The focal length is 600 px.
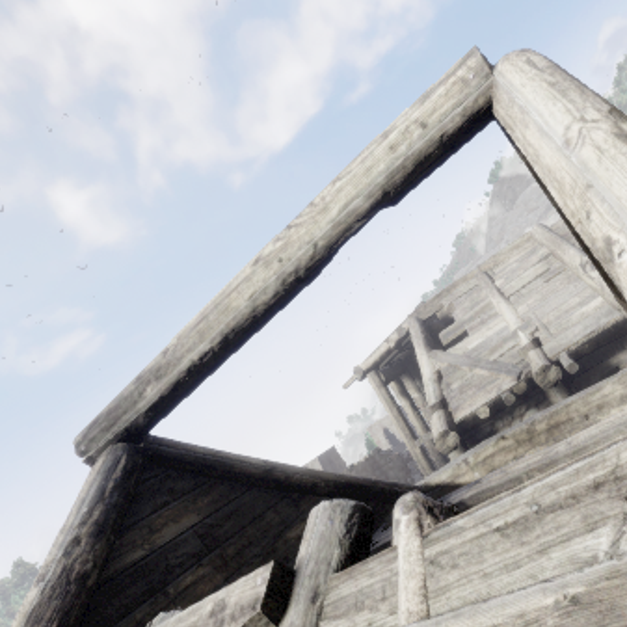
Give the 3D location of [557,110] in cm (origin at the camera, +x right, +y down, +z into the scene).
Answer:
(116, -96, 270)

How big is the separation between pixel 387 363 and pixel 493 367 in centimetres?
822

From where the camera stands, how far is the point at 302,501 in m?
7.32

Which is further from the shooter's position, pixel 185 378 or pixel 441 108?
pixel 185 378

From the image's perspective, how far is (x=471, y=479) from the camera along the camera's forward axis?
888 cm

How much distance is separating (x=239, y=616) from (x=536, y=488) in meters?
1.22

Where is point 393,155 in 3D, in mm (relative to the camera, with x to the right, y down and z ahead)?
(579, -1097, 4181)

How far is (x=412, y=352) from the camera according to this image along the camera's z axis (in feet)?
74.5

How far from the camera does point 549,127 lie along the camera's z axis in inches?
105

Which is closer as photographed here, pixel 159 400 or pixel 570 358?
pixel 159 400

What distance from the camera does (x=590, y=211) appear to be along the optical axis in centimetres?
209

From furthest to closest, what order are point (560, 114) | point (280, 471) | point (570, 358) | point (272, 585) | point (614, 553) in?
point (570, 358) → point (280, 471) → point (560, 114) → point (272, 585) → point (614, 553)

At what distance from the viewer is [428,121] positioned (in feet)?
13.2

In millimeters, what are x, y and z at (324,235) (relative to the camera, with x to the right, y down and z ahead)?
(113, -578, 4560)

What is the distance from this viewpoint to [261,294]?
492cm

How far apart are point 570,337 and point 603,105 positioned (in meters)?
10.2

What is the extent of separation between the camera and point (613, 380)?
7820mm

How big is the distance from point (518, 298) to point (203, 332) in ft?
37.5

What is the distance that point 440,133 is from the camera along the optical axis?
4.02 metres

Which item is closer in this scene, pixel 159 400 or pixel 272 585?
pixel 272 585

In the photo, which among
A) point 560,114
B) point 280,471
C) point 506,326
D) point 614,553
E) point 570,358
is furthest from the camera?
point 506,326

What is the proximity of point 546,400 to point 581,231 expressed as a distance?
11022 mm

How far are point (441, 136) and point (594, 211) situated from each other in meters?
2.14
